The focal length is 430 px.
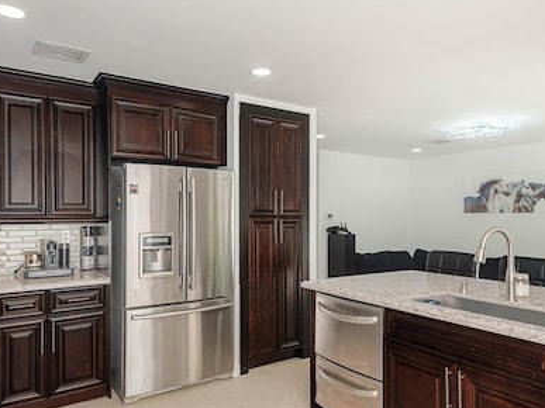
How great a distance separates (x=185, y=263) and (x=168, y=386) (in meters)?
0.96

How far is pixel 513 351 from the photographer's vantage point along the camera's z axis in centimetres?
182

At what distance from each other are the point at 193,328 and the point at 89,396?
0.91 meters

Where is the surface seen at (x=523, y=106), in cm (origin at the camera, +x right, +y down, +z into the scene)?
(249, -96, 433)

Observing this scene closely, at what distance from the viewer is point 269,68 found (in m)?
3.17

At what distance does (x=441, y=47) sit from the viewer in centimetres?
282

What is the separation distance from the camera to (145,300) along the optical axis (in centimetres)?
321

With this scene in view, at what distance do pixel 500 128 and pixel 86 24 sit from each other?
4.51m

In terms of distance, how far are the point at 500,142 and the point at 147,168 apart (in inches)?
218

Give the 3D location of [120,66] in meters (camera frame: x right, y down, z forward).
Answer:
(-1.08, -0.97, 3.12)

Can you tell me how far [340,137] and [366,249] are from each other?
99.9 inches

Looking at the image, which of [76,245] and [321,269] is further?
[321,269]

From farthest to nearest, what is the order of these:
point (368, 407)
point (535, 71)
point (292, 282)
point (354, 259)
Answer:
point (354, 259) > point (292, 282) > point (535, 71) > point (368, 407)

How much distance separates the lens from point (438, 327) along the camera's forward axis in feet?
7.04

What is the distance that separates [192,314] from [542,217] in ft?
18.3

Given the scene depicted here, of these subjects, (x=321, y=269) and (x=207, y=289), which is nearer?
(x=207, y=289)

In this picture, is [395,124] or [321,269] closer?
[395,124]

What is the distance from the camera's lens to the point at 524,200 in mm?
6629

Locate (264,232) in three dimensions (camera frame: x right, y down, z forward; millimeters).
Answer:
(-78, 272, 3938)

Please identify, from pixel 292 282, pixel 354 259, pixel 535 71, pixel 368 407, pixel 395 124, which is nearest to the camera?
pixel 368 407

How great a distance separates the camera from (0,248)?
3395 mm

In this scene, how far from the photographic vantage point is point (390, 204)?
26.4ft

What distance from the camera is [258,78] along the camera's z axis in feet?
11.1
